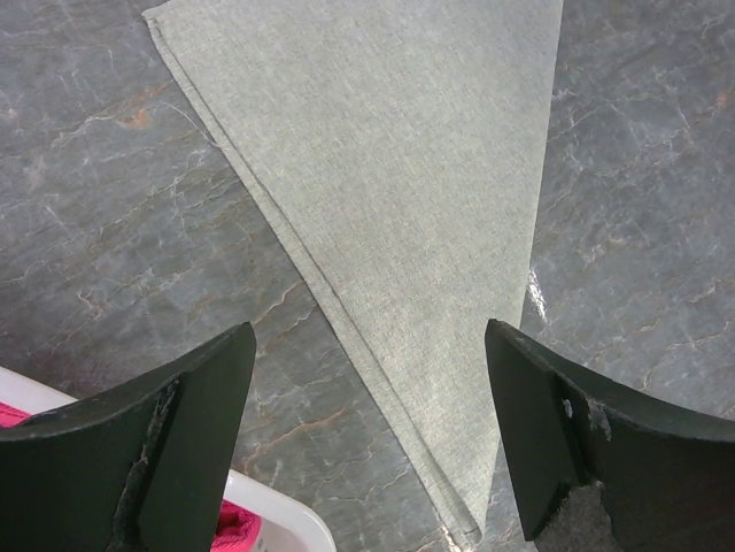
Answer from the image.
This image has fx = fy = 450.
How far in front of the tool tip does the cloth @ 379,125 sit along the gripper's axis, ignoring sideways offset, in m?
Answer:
0.258 meters
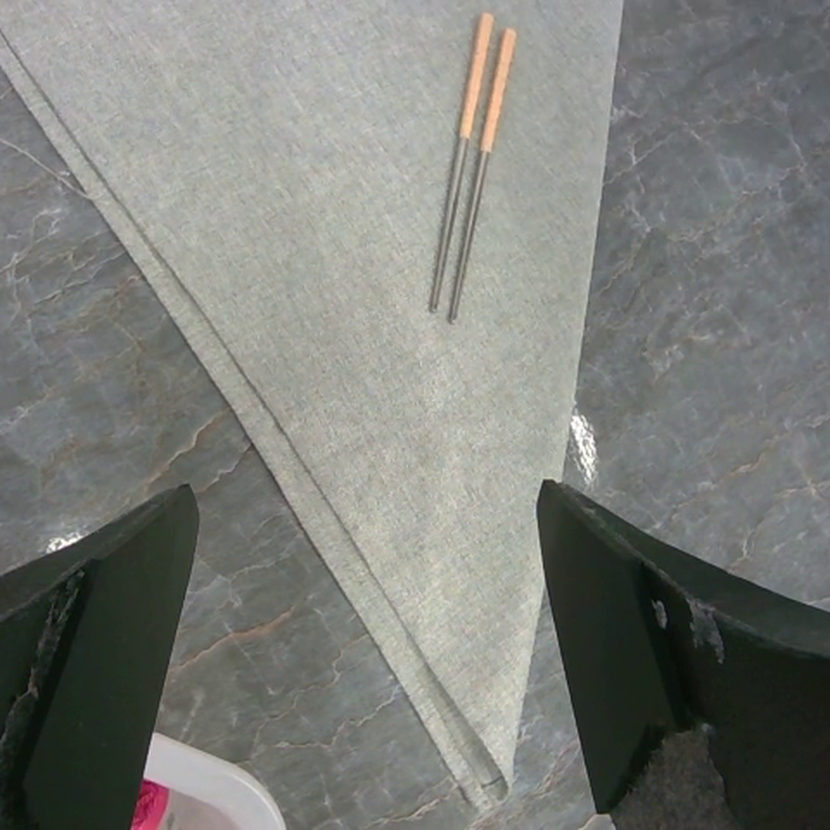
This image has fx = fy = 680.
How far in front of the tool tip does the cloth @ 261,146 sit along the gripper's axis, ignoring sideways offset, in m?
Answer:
0.253 meters
